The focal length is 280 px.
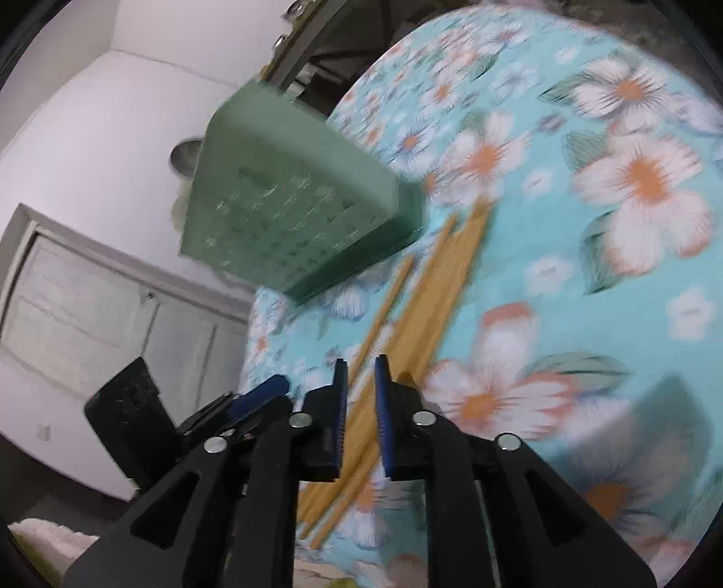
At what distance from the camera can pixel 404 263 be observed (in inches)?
6.49

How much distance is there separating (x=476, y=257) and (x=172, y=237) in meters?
1.58

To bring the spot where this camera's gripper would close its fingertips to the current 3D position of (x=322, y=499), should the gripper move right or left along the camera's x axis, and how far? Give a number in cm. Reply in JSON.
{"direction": "left", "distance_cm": 2.4}

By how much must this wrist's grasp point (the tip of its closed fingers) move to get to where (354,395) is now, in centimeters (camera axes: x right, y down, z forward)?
(-0.3, 2.1, 3.0)

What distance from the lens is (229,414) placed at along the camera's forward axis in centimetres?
19.4

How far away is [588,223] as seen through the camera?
0.07m

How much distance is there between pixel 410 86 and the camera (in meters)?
0.24

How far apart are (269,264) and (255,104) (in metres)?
0.13

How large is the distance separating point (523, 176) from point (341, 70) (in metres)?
1.98

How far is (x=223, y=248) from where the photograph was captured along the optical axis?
20.3 centimetres

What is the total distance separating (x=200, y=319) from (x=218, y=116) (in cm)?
168.9

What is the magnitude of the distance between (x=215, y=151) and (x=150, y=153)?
6.072ft

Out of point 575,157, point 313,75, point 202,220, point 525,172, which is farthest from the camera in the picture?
point 313,75

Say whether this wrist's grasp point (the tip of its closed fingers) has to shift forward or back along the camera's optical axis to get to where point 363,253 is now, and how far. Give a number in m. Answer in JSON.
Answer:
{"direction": "forward", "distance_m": 0.059}

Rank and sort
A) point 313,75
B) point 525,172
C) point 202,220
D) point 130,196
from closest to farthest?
point 525,172 → point 202,220 → point 130,196 → point 313,75

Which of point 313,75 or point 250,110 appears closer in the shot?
point 250,110

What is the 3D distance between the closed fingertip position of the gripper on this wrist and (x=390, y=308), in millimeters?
49

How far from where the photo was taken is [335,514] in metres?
0.13

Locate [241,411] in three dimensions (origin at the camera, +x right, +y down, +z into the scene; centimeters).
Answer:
(-9.1, 8.8, 19.1)

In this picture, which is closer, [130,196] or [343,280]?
[343,280]

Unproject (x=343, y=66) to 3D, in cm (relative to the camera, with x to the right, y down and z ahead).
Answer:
(-9.7, -153.9, 136.8)

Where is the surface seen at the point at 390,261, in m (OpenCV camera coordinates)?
(0.021, -0.024, 0.178)

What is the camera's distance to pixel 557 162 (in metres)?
0.09

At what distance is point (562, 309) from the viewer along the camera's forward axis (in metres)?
0.08

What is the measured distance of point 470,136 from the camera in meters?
0.15

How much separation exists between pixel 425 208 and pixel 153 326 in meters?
1.71

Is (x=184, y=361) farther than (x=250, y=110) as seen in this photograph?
Yes
